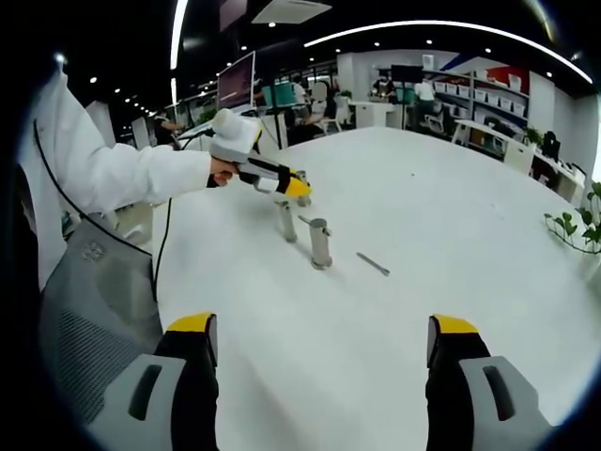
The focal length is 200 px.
With the point at <228, 318> set to zero depth, the point at <388, 85> sits at 3571 mm.
From the viewpoint of this photo, the point at <269, 296> is 223 mm away.
The range from the camera to the point at <348, 225> is 314 mm.
The estimated depth of the point at <348, 293> from the camera is 216 mm.
The distance between the lens and the point at <247, 208> is 391 mm.
The depth at the point at <222, 375> is 145 mm.
